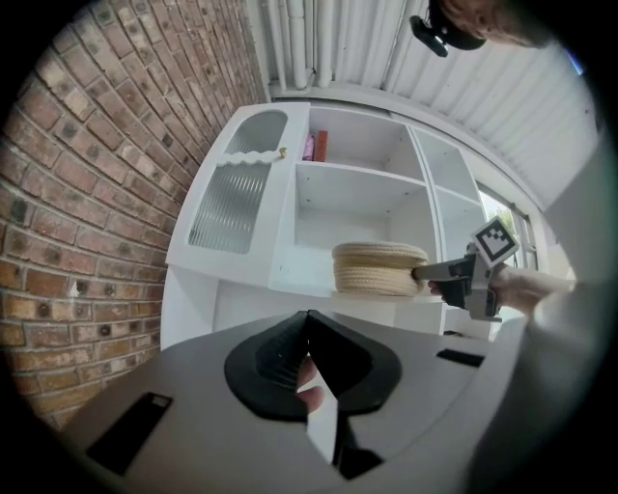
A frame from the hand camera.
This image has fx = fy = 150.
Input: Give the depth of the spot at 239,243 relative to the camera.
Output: Its depth is about 30cm.
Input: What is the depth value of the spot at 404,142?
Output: Depth: 45cm.
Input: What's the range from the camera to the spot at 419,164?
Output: 37cm or so.
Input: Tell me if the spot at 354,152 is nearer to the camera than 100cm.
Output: yes
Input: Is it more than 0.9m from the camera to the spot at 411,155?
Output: no
